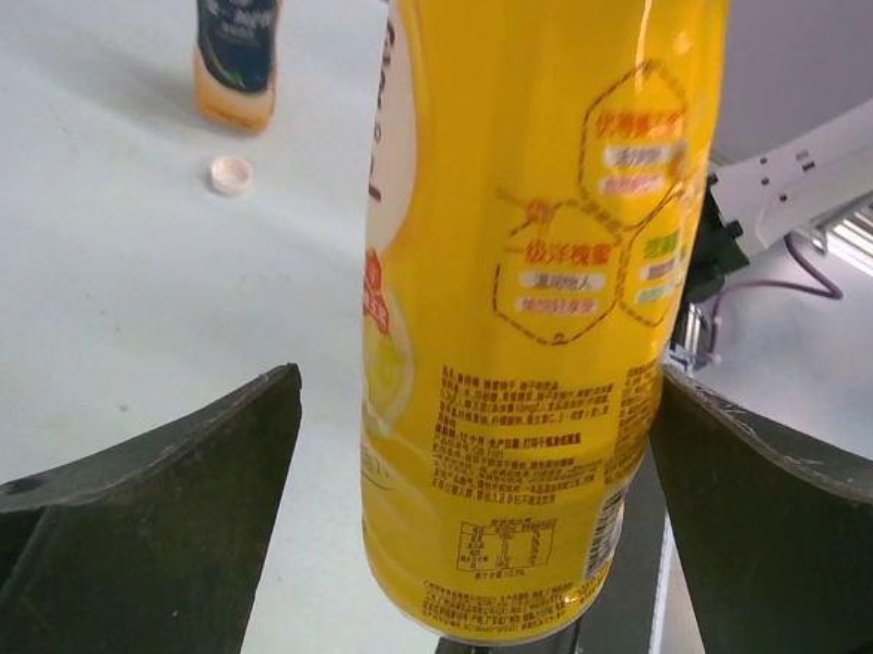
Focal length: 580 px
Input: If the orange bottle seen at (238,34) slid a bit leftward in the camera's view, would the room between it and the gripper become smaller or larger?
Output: larger
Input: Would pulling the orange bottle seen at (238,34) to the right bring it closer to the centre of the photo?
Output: yes
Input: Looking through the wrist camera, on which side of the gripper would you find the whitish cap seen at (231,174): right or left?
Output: left
